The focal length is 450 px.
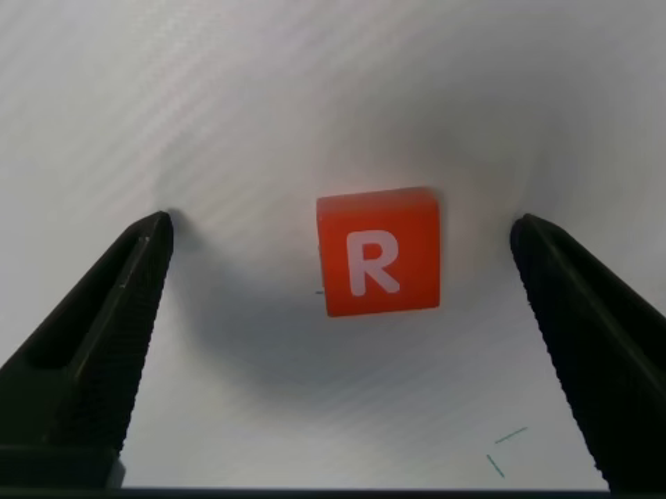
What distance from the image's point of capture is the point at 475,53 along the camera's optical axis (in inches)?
4.27

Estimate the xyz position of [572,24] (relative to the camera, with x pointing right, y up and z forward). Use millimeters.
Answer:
(55, 52, 107)

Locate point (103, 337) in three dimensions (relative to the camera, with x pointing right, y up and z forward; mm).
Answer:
(-42, -16, 79)

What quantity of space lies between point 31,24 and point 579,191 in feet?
0.474

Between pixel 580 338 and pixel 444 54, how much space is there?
70 mm

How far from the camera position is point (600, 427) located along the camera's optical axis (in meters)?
0.088

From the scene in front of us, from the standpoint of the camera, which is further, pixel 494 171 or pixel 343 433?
pixel 343 433

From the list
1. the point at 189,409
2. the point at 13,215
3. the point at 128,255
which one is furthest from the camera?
the point at 189,409

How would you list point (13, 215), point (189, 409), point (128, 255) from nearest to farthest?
point (128, 255)
point (13, 215)
point (189, 409)

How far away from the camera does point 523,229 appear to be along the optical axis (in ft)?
0.388

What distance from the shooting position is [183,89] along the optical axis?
0.357 ft

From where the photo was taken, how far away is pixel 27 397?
0.066 m

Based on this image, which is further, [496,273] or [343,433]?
[343,433]

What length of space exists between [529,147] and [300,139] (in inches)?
2.31

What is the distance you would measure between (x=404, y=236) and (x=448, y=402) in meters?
0.069

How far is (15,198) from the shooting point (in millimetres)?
117

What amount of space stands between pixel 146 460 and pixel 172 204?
0.317ft

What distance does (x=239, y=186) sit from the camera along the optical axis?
0.119 meters

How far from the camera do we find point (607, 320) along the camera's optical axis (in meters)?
0.086

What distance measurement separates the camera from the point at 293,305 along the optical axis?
13.3 centimetres

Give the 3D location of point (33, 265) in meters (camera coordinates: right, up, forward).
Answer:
(-0.088, -0.005, 0.125)

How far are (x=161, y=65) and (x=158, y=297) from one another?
5.7 cm
